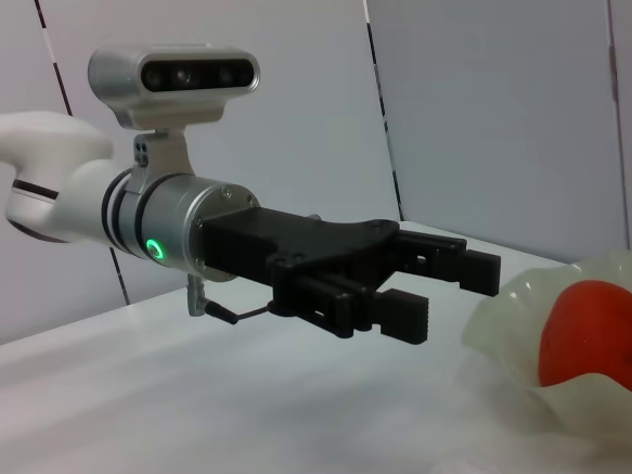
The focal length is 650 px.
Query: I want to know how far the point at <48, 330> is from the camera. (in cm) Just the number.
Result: 84.4
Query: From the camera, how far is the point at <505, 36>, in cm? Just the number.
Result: 66.8
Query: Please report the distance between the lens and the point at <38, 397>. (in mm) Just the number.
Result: 622
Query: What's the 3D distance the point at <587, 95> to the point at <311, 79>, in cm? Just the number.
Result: 39.8
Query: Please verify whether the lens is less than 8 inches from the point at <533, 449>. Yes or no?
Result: no
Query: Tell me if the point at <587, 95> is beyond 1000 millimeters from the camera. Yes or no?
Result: no
